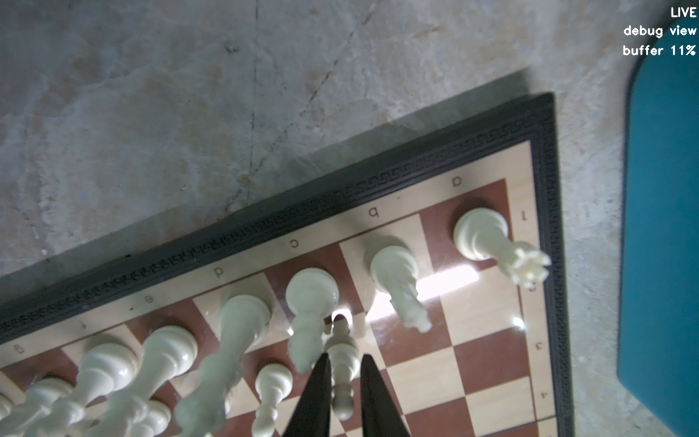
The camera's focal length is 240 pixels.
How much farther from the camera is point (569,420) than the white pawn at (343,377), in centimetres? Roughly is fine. 4 cm.
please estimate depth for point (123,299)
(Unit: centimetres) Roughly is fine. 10 cm.
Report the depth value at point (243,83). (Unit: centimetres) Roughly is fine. 9 cm.
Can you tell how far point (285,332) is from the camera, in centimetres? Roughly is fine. 10 cm.
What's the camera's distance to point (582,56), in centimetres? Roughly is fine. 9 cm.
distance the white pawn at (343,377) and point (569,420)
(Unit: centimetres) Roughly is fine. 13 cm.
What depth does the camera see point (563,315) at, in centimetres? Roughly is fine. 11 cm.
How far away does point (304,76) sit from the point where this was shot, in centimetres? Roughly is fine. 9 cm.
